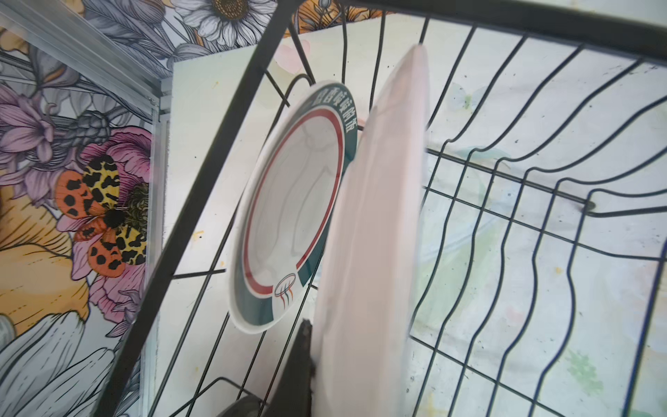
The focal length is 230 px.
The surface at (x=67, y=148) and the surface at (x=563, y=29): which is further from the camera? -> The surface at (x=67, y=148)
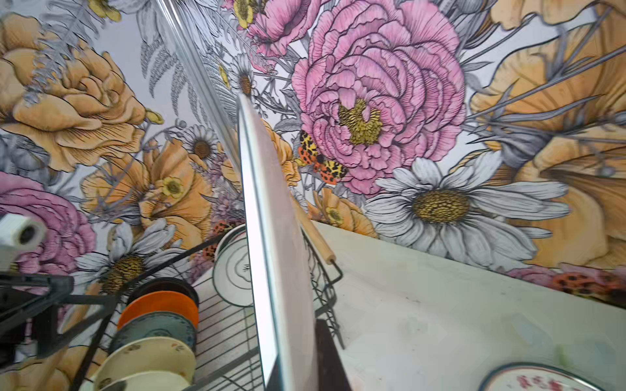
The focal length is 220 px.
The surface at (x=538, y=15) and the surface at (x=477, y=50): which is further from the camera? -> The surface at (x=477, y=50)
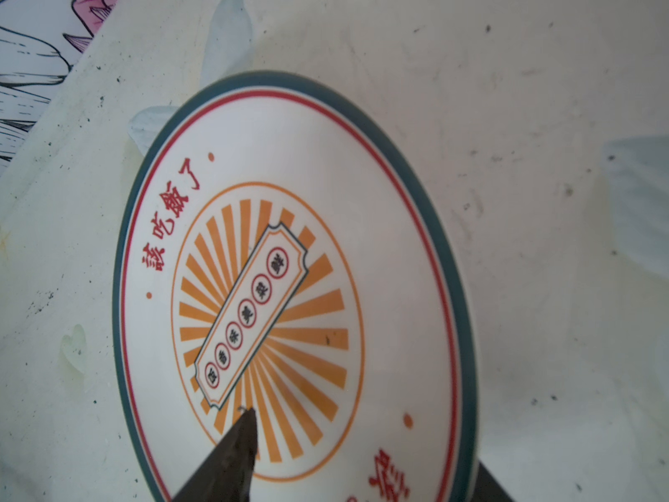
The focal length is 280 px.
The surface at (x=46, y=234) and the surface at (x=170, y=321): which is further from the camera? -> The surface at (x=46, y=234)
